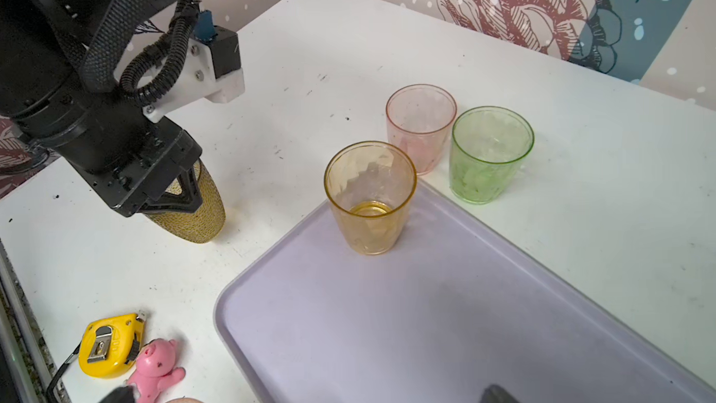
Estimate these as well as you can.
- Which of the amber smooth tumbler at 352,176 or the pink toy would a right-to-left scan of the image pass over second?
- The pink toy.
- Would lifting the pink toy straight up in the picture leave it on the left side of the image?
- Yes.
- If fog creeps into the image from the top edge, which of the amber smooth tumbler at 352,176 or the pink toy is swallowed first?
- The amber smooth tumbler.
